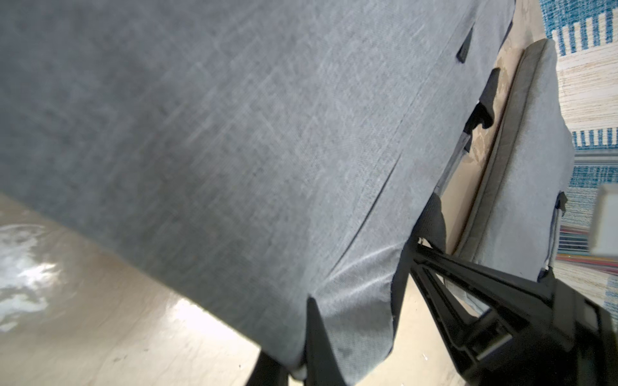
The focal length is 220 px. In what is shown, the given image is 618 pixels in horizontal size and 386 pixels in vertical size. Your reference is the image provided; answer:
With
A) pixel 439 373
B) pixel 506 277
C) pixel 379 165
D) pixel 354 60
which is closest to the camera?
pixel 354 60

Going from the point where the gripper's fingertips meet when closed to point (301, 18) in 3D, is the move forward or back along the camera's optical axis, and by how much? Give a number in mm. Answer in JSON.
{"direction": "back", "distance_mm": 20}

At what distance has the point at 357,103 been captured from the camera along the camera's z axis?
0.10 metres

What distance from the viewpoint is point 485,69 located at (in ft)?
0.68

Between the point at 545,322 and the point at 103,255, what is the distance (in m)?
0.23

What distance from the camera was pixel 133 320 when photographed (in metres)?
0.10

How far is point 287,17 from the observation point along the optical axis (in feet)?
0.24

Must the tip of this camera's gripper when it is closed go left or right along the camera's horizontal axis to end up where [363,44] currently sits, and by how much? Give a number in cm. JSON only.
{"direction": "right", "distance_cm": 2.8}

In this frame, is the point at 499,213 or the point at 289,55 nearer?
the point at 289,55

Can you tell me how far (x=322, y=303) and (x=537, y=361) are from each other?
0.13 metres

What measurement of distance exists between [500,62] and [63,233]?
475 mm

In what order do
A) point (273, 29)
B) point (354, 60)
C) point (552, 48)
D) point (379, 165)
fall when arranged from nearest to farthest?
point (273, 29) < point (354, 60) < point (379, 165) < point (552, 48)

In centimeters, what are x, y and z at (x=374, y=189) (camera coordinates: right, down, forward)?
(4.5, 0.1, 13.1)

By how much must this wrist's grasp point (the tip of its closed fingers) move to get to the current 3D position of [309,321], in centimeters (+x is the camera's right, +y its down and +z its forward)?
(0.3, -0.7, -2.0)

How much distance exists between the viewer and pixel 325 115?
0.292 feet

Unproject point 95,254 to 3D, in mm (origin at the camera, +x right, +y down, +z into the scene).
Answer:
(-87, 27, 92)

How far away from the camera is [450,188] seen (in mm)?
252

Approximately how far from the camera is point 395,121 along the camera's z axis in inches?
4.99

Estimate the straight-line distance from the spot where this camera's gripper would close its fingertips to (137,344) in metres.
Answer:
0.08

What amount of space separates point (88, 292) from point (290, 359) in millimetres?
90

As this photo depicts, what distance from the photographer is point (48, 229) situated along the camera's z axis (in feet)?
0.28

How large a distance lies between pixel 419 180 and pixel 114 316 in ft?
0.66

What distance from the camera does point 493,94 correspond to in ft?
0.79

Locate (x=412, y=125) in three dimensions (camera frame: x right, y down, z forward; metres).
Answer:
(0.074, -0.039, 0.142)

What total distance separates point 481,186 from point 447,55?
0.22m

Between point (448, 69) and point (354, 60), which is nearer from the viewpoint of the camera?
point (354, 60)

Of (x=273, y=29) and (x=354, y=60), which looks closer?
(x=273, y=29)
